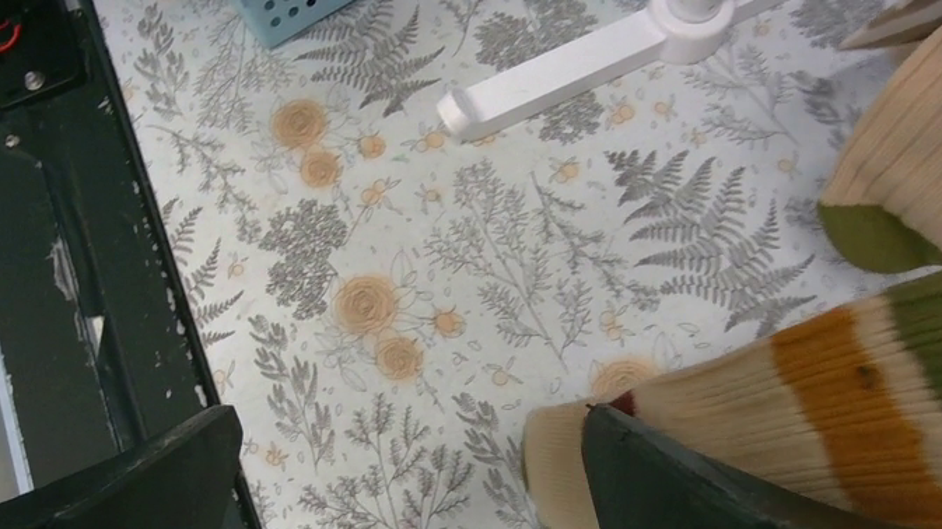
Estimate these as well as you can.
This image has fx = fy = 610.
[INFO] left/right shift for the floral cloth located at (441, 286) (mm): right 20
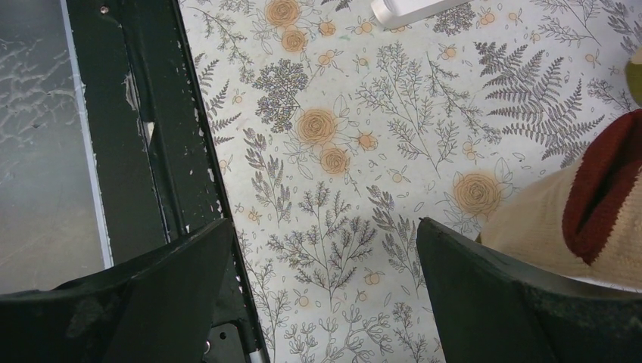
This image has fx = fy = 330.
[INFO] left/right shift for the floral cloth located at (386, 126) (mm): right 64
